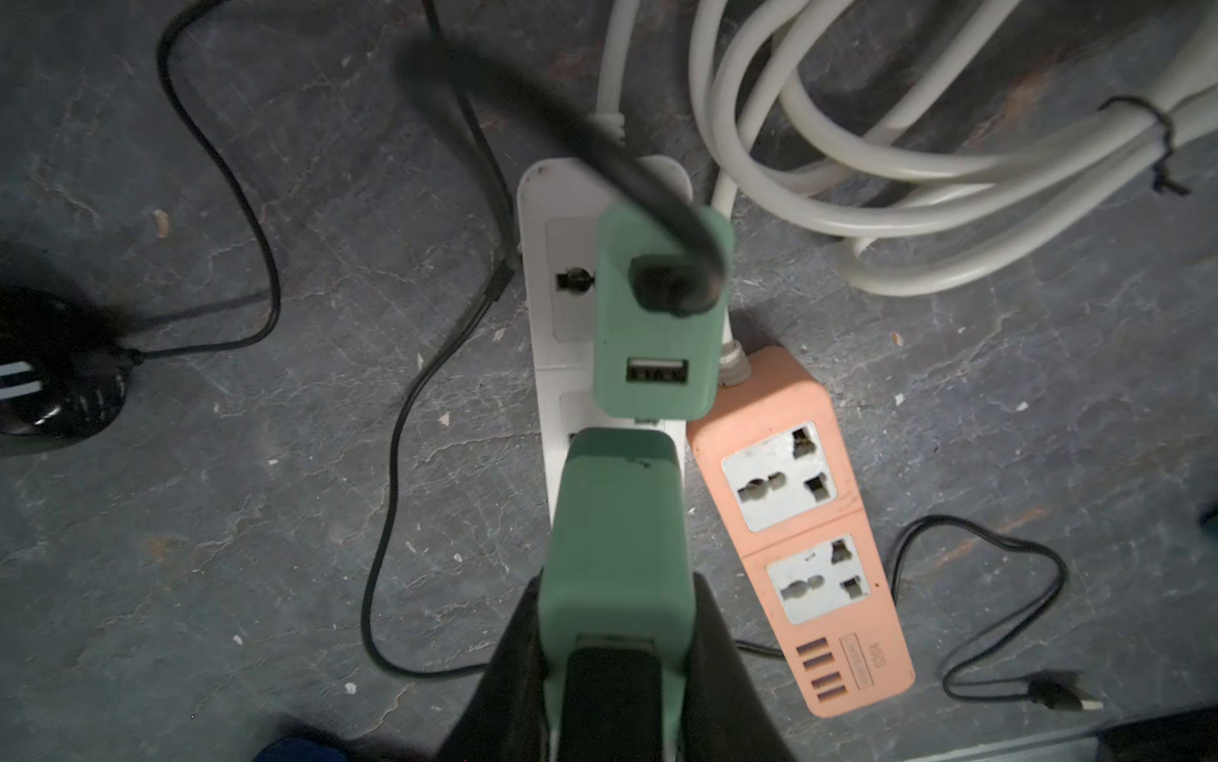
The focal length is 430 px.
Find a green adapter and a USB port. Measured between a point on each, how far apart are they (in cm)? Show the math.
Green adapter: at (615, 596), depth ≈ 7.9 cm
USB port: at (666, 371), depth ≈ 8.7 cm
Gap across the image ≈ 4.1 cm
Depth gap = 8.7 − 7.9 = 0.8 cm
Distance = √(gap across the image² + depth gap²) = √(4.1² + 0.8²) = 4.2 cm
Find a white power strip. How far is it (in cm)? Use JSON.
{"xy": [564, 197], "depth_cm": 11.7}
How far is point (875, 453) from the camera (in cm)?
18.2
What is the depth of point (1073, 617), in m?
0.218
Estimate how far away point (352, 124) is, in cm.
13.6
